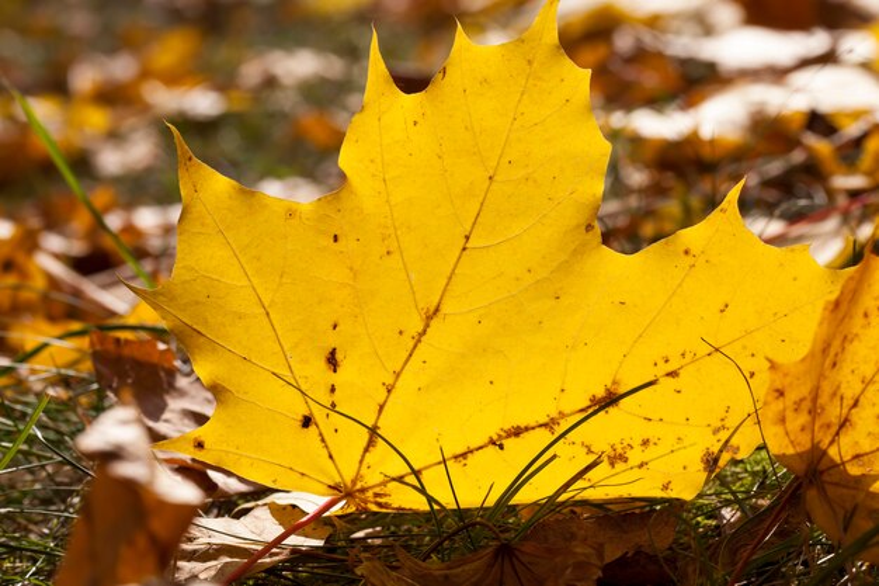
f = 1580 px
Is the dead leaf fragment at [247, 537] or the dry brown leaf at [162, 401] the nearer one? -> dead leaf fragment
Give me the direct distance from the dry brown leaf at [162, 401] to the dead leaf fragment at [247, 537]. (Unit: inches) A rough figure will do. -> 3
